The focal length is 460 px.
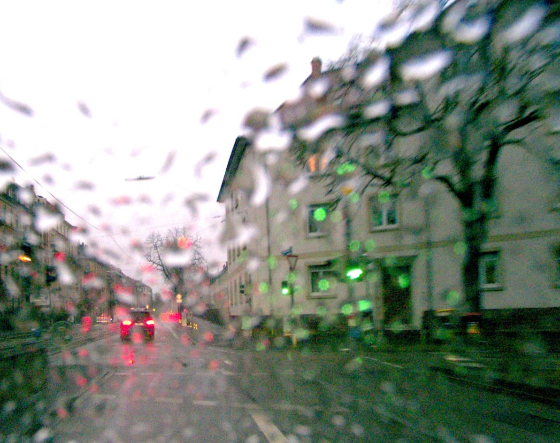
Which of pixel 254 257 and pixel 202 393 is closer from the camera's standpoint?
pixel 202 393

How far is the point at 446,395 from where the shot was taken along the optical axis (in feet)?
26.6

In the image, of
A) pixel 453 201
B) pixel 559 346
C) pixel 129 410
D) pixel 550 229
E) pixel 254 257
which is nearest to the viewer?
pixel 129 410

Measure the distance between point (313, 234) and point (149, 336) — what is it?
32.9 ft

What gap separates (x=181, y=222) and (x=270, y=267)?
2841 centimetres

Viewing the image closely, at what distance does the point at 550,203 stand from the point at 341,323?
9.34 m

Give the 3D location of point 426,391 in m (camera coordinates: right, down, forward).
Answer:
(2.57, 3.06, 8.64)

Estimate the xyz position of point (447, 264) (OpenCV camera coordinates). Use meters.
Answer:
(7.06, 2.05, 22.36)

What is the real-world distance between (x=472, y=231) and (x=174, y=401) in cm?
1428

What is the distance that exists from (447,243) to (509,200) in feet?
8.93

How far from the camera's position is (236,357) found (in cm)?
1490

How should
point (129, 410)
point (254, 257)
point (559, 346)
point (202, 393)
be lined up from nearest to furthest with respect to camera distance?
point (129, 410) → point (202, 393) → point (559, 346) → point (254, 257)

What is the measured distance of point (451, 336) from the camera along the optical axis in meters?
17.5

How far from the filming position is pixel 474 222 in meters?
22.4

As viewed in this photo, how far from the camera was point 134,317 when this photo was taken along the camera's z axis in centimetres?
2300

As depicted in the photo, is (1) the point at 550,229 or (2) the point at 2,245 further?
(2) the point at 2,245

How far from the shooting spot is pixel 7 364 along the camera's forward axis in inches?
220

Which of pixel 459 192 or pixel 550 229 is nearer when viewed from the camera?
pixel 459 192

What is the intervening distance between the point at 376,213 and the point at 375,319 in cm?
501

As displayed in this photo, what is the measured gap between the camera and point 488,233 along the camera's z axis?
18650mm

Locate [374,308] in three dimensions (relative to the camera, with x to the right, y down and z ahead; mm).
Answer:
(4266, 4161, 22848)

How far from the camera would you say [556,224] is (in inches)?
835

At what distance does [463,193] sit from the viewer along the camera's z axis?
18761 millimetres
